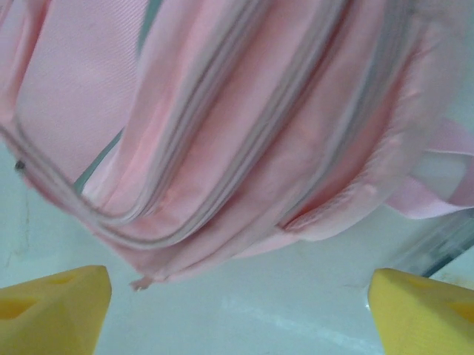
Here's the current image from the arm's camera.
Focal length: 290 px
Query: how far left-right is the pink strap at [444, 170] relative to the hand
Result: 12.3 centimetres to the right
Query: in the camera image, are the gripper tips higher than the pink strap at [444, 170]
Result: no
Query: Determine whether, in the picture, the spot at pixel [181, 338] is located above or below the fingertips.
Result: below
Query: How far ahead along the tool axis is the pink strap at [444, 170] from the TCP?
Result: ~8.8 centimetres
